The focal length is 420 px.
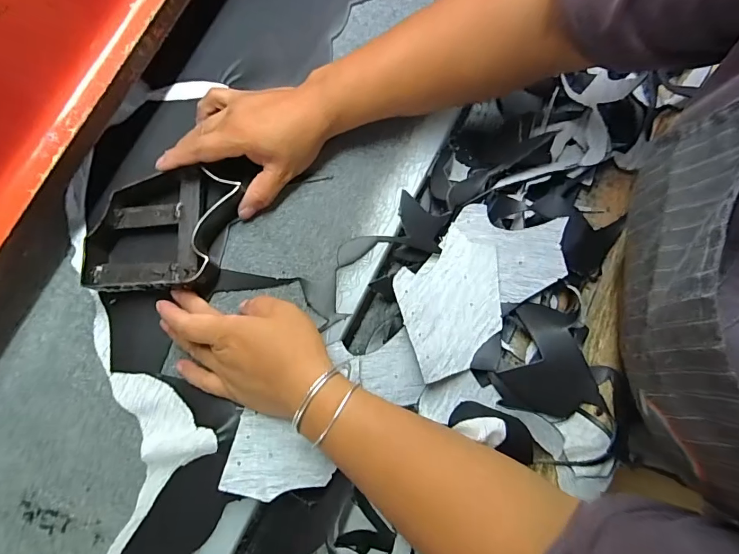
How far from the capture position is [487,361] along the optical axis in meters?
0.36

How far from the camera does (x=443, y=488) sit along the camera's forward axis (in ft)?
0.91

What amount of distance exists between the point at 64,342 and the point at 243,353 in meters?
0.19

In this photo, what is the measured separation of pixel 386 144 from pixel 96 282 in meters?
0.29

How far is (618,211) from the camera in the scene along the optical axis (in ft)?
1.32

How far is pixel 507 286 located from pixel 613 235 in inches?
4.60

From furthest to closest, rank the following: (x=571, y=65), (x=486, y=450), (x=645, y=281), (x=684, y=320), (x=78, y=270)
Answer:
(x=78, y=270), (x=571, y=65), (x=486, y=450), (x=645, y=281), (x=684, y=320)

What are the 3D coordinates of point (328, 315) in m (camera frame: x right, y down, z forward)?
(-0.037, 0.034, 0.374)

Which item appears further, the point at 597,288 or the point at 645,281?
the point at 597,288

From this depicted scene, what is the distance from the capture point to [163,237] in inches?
15.68

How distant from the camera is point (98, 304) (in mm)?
378

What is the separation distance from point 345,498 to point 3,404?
0.31 meters

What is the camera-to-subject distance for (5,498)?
13.64 inches

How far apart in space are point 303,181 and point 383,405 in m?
0.22

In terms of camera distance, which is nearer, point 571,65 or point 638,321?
point 638,321

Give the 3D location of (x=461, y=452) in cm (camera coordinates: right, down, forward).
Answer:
(6.6, 12.5, 29.8)

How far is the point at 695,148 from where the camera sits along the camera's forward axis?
23.0 cm

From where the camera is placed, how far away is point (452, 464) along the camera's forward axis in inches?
11.28

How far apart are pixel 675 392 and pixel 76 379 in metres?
0.45

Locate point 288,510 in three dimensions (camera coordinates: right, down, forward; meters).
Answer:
(-0.071, 0.206, 0.367)

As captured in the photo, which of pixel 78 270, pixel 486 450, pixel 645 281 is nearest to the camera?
pixel 645 281

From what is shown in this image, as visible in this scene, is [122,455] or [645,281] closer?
[645,281]

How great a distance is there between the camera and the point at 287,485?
339 mm
